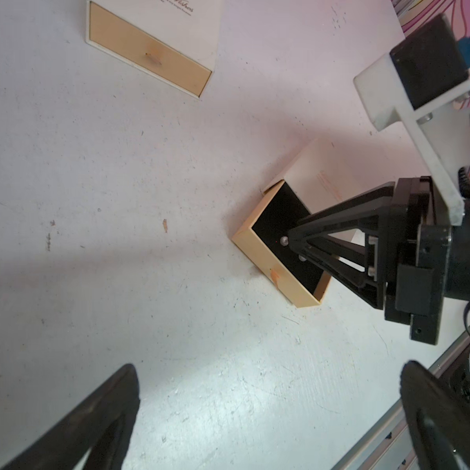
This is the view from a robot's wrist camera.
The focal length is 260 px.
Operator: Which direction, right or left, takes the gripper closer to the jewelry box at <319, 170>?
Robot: right
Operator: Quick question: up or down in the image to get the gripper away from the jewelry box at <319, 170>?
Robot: down
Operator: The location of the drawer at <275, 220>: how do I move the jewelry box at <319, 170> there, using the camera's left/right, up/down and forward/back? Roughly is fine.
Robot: left by 5 cm / down by 5 cm / back by 5 cm
